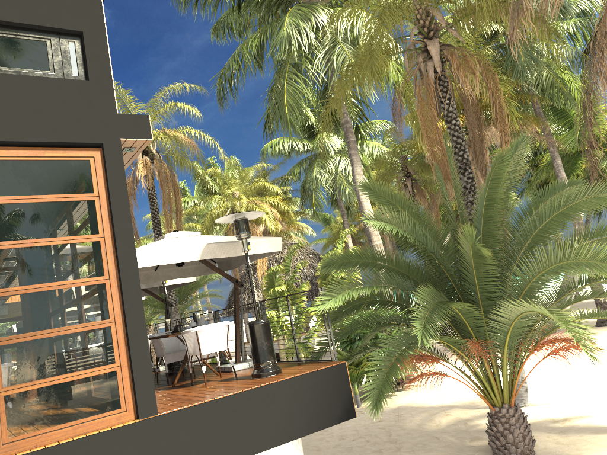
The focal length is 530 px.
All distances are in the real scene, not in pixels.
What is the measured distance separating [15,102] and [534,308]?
607 centimetres

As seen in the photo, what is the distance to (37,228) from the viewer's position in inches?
207

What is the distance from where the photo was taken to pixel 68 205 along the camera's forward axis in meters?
5.47

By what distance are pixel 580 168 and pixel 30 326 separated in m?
26.7

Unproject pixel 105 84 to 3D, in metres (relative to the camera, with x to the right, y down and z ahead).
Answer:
(-2.23, -1.50, 5.90)

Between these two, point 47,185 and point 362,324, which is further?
point 362,324

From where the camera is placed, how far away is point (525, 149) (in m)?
7.82

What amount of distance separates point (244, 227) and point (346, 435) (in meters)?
5.21

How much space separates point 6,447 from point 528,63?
19.9 meters

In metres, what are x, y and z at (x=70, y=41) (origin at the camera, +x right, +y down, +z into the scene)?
(-2.61, -1.97, 5.89)

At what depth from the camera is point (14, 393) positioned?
4.82 meters

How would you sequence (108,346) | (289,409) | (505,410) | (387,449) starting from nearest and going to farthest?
(108,346), (289,409), (505,410), (387,449)

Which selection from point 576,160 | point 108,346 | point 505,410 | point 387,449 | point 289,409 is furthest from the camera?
point 576,160

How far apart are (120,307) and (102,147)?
1.75 m

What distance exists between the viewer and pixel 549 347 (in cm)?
697

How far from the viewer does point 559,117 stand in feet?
86.7

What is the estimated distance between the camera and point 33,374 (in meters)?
4.94

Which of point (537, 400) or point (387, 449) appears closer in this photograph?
point (387, 449)

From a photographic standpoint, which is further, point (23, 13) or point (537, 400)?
point (537, 400)

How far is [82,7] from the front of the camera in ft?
19.6

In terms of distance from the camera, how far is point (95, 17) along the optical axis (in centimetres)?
603

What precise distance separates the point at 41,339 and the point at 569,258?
5.89m

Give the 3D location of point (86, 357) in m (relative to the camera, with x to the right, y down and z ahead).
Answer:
(-2.16, 1.39, 5.23)
